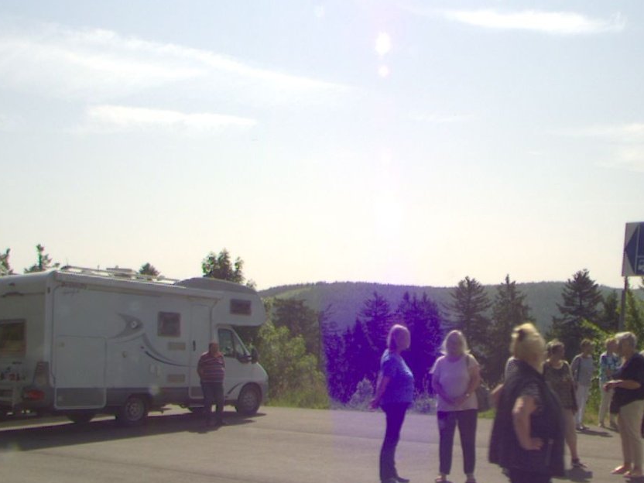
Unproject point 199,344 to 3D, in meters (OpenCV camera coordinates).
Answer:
(-2.62, 2.17, 16.55)

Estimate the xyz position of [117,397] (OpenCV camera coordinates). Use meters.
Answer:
(-3.94, 2.92, 14.84)

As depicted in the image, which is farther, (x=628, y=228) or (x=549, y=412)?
(x=628, y=228)

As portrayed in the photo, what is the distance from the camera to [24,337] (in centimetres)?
1586

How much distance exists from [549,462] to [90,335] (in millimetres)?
11515

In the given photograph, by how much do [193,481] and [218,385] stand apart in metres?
6.66

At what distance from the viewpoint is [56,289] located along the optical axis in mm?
14156

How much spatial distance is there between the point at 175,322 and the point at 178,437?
471cm

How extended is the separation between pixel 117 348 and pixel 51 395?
1596 millimetres

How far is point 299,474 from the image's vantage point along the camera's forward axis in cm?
923

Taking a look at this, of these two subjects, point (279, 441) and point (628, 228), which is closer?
point (279, 441)

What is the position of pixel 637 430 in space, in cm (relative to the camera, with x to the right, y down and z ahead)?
(372, 213, 851)

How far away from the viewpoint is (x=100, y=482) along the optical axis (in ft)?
28.6

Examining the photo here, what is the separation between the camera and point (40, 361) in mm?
13790

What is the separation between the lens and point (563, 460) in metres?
4.60

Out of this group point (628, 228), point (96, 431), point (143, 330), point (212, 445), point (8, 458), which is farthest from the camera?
point (628, 228)

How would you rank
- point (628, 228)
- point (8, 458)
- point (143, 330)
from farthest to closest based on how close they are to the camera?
point (628, 228)
point (143, 330)
point (8, 458)

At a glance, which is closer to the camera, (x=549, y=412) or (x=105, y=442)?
(x=549, y=412)

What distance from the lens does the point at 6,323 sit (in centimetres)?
1554

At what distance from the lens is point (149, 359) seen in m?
15.5

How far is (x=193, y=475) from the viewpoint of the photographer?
916cm

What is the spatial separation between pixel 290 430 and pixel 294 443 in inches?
79.4

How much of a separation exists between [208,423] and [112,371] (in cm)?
209
